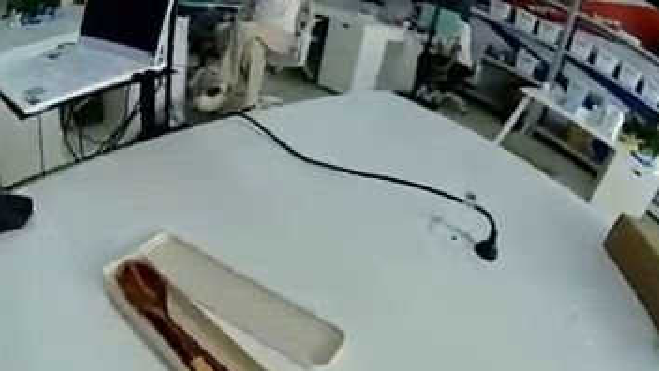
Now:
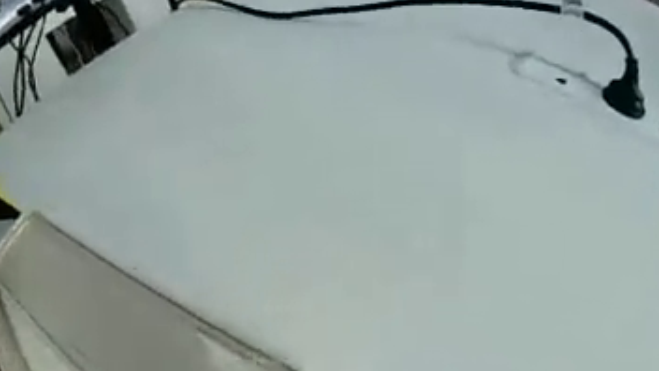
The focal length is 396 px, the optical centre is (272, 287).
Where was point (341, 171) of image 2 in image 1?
[343, 263]
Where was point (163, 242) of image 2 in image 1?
[264, 274]
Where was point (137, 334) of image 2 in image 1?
[260, 309]
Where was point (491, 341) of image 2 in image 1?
[401, 333]
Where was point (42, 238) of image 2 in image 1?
[178, 252]
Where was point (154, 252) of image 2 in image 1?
[260, 277]
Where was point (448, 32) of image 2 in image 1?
[397, 199]
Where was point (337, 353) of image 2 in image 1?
[347, 328]
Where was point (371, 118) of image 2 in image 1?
[356, 242]
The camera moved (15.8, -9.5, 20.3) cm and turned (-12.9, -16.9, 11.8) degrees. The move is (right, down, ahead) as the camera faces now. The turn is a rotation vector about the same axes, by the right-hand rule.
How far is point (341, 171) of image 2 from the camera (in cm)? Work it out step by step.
Match in image 1: (343, 263)
Lens distortion: small
Without the rotation = (343, 263) rotated by (12.9, 16.9, -11.8) degrees = (463, 133)
Disparity in x = 463 - 341 = 122 px
Pixels from centre = 463 - 272 = 191 px
Depth = (focal length * move right - pixels from centre * move ahead) / disparity = (396 * 15.8 - 191 * 20.3) / 122 = (6256.8 - 3877.3) / 122 = 2379.5 / 122 = 19.5 cm
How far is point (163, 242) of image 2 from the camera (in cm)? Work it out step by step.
Match in image 1: (264, 274)
Lens distortion: small
Without the rotation = (264, 274) rotated by (12.9, 16.9, -11.8) degrees = (373, 170)
Disparity in x = 373 - 163 = 210 px
Pixels from centre = 373 - 272 = 101 px
Depth = (focal length * move right - pixels from centre * move ahead) / disparity = (396 * 15.8 - 101 * 20.3) / 210 = (6256.8 - 2050.3) / 210 = 4206.5 / 210 = 20.0 cm
